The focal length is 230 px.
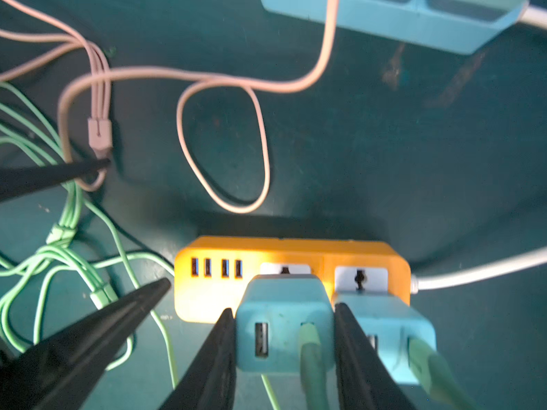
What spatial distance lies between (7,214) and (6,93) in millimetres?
100

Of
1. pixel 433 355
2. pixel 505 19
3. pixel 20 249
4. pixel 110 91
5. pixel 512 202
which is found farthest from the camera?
pixel 20 249

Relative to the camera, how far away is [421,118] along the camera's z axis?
0.167m

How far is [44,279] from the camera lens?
217 millimetres

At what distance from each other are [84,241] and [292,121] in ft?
0.676

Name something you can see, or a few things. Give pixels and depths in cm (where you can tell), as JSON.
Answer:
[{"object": "green cable", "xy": [310, 352]}, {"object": "orange power strip", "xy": [212, 294], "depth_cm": 15.1}, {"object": "teal charger plug", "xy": [281, 336], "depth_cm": 8.9}]

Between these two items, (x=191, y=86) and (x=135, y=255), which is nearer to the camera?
(x=191, y=86)

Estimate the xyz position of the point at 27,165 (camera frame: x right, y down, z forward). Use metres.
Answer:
(-0.217, -0.033, 0.207)

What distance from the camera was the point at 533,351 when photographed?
178mm

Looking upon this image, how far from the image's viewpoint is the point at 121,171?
19.8 centimetres

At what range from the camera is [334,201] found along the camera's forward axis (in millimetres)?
181

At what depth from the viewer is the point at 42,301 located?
222 mm

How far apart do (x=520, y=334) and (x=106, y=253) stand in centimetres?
34.1

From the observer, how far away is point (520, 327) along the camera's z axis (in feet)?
0.581

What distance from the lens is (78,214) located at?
20.2cm

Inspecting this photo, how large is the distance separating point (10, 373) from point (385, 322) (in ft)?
0.472

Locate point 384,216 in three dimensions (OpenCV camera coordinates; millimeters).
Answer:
(86, 8, 179)

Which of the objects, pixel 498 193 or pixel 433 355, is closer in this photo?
pixel 433 355
